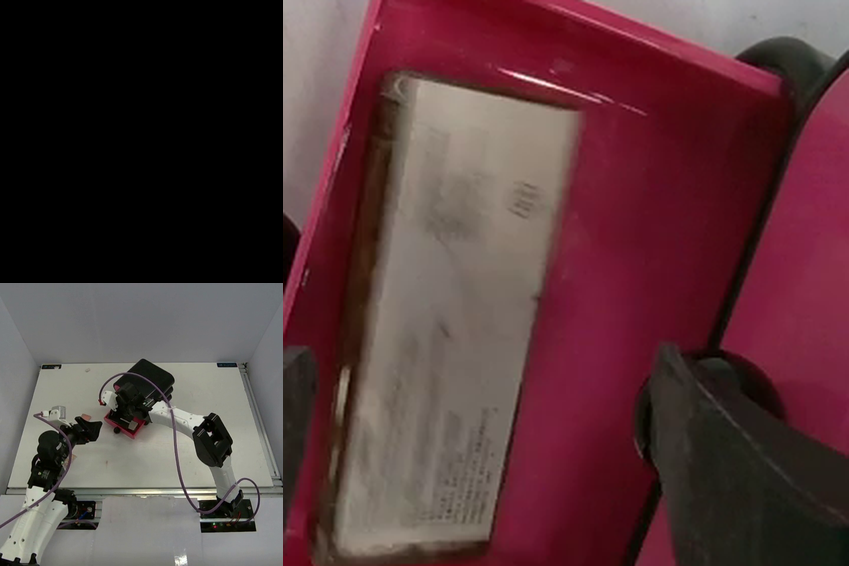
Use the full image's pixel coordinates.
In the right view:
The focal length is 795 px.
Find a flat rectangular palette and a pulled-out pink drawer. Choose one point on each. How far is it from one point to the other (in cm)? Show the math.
Flat rectangular palette: at (443, 314), depth ≈ 20.4 cm
Pulled-out pink drawer: at (666, 245), depth ≈ 24.3 cm
Difference across the image ≈ 6.7 cm
Depth difference = 24.3 - 20.4 = 3.9 cm
Distance = sqrt(difference across the image^2 + depth difference^2) = sqrt(6.7^2 + 3.9^2) = 7.8 cm
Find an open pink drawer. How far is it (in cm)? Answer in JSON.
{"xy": [676, 166], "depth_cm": 24.0}
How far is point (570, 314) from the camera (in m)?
0.239
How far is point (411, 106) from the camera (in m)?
0.191
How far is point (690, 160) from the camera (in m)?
0.241
